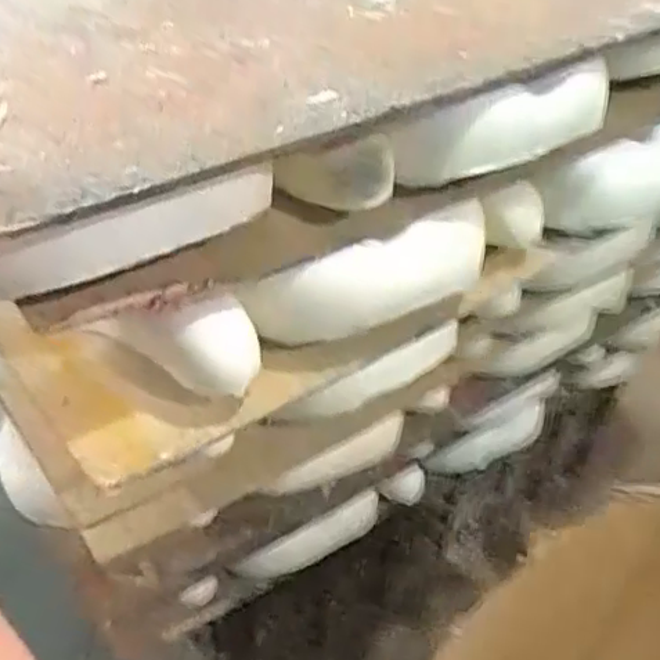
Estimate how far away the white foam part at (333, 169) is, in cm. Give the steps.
Endpoints: (276, 187), (393, 157)
True size ≈ 7.5 cm
Size in pixels = √((393 − 276)² + (187 − 157)²) = 121 px
Focal length ≈ 800 px
Depth = focal length × true size ÷ size in pixels = 800 × 7.5 ÷ 121 = 49.6 cm
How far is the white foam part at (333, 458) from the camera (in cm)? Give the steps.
Endpoints: (266, 493), (404, 416)
True size ≈ 14.5 cm
Size in pixels = √((404 − 266)² + (493 − 416)²) = 158 px
Depth = focal length × true size ÷ size in pixels = 800 × 14.5 ÷ 158 = 73.4 cm
